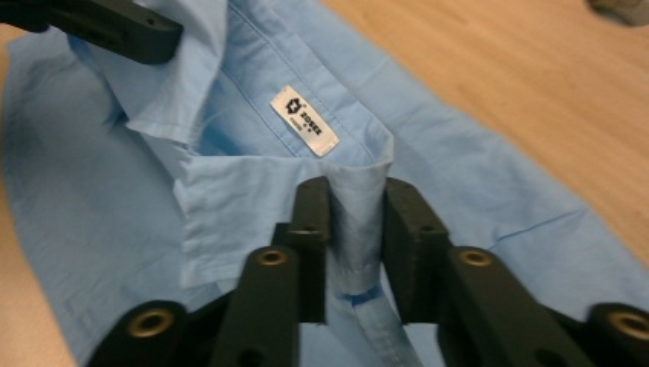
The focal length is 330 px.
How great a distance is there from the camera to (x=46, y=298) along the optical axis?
15.7 cm

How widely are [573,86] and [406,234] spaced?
0.212 metres

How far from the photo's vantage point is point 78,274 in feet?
0.531

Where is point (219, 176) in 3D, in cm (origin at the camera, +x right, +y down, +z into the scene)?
(-3.2, -0.2, 10.2)

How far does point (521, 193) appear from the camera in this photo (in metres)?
0.171

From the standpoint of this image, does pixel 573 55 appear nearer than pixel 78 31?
No

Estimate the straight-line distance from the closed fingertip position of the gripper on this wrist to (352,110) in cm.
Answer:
4.4

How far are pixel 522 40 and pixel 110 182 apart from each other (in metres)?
0.283

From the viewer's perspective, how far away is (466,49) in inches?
9.05

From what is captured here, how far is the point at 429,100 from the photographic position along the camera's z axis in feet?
0.673

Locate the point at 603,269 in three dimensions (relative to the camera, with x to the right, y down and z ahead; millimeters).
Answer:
(133, 41, 157)

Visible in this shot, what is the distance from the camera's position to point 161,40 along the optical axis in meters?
0.127

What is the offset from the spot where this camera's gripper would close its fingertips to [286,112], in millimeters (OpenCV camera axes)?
(-25, -37, 30)

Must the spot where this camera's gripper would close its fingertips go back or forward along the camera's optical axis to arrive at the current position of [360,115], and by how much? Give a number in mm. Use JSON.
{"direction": "forward", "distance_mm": 22}

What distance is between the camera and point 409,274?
0.075 meters

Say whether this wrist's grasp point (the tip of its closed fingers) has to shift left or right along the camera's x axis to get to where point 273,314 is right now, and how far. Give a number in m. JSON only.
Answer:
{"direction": "left", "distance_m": 0.017}

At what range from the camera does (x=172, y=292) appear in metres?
0.157

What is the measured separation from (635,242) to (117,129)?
0.960 ft

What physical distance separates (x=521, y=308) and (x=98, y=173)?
0.689 ft

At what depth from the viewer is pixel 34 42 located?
235 millimetres

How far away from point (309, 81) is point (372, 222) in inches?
3.18

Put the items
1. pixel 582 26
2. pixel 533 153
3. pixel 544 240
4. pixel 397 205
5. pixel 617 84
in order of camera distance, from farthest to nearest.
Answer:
pixel 582 26 → pixel 617 84 → pixel 533 153 → pixel 544 240 → pixel 397 205

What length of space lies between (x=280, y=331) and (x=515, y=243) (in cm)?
14.8

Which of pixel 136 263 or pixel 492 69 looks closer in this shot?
pixel 136 263

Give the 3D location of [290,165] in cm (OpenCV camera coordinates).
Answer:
(-1.1, -0.6, 10.8)

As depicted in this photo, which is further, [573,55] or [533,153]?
[573,55]

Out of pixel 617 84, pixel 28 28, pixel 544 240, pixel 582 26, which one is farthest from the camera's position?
pixel 582 26
